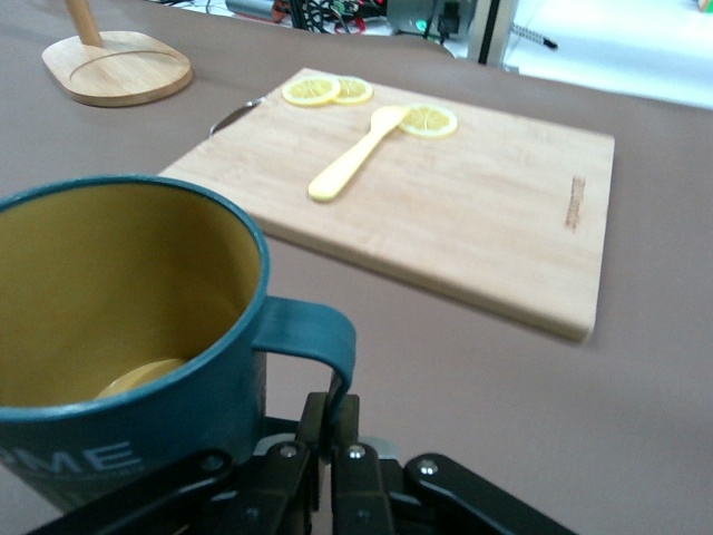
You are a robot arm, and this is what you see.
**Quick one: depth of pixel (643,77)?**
55.2 centimeters

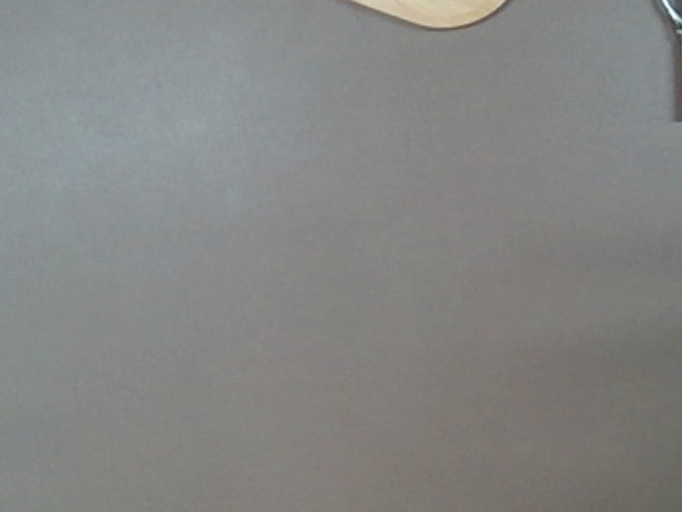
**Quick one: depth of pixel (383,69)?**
62.5 centimeters

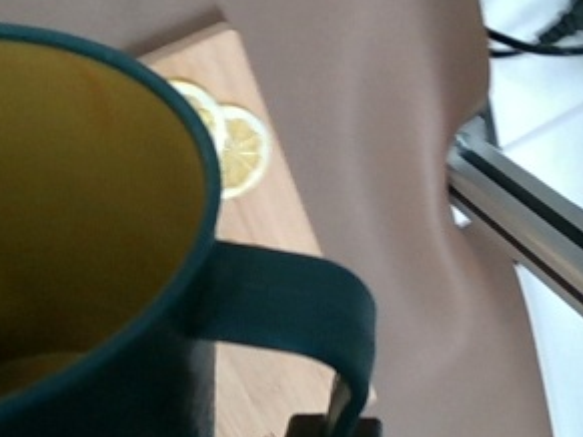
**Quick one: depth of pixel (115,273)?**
17.7 centimeters

